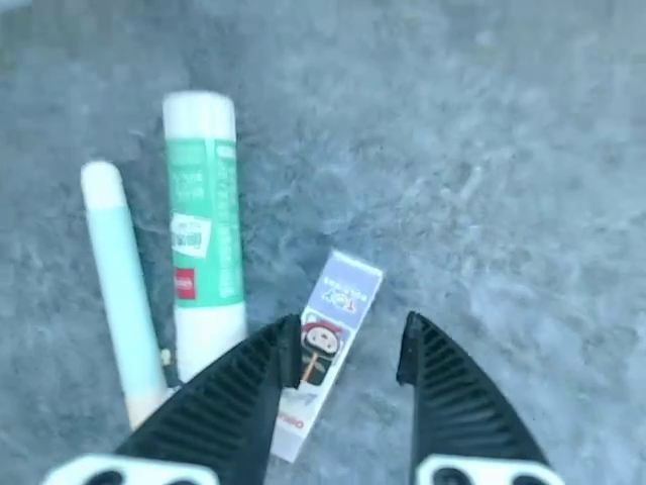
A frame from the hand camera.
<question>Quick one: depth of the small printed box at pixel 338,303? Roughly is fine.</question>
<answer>Approximately 0.12 metres.</answer>
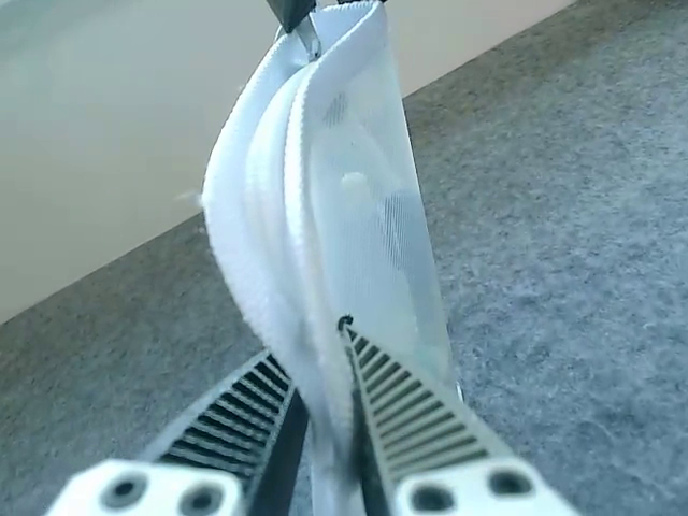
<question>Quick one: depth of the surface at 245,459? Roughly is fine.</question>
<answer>Approximately 0.09 metres.</answer>
